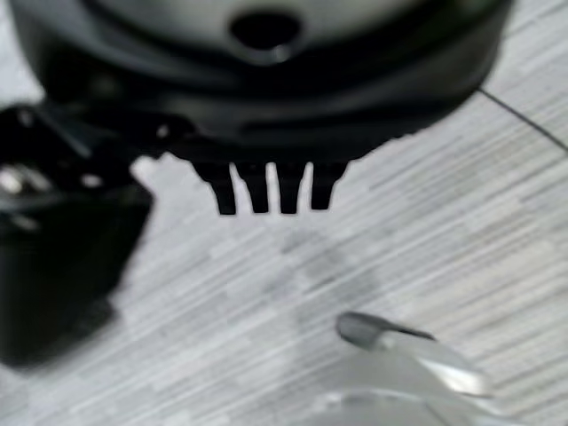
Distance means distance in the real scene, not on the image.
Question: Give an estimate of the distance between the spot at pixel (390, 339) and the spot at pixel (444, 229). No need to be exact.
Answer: About 35 cm

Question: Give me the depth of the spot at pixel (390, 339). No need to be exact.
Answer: About 34 cm

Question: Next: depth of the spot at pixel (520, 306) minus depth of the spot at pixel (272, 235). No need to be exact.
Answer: About -20 cm

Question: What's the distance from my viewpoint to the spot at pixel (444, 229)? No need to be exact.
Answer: About 58 cm

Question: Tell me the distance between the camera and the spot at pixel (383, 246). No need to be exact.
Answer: About 61 cm

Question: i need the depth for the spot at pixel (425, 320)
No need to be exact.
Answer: About 57 cm

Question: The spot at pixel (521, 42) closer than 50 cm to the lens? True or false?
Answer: False

